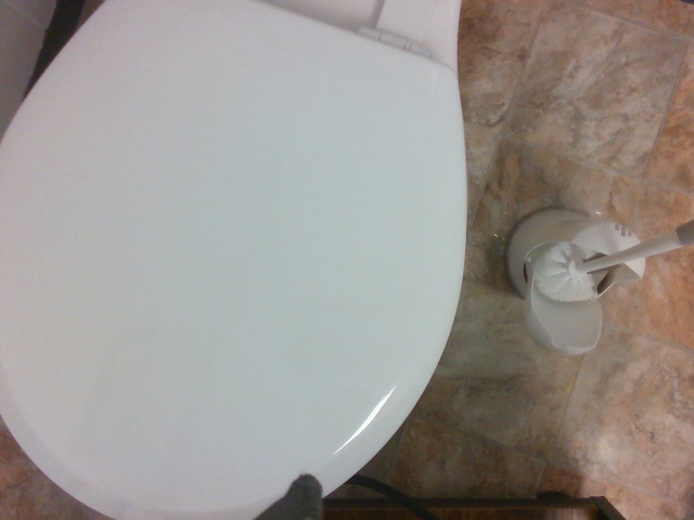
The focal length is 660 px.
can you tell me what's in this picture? it's a view from above of a closed white toilet lid, with a toilet brush in an open holder on a brown tile-patterned floor to the right.
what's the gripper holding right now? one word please nothing
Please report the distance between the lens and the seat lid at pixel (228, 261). 0.474 metres
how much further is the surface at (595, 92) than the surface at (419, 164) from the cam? 0.641 metres
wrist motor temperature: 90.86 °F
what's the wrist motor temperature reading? 90.86 °F
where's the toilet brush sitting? it's in its holder on the floor, next to the toilet.
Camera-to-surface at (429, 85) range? 0.496 metres
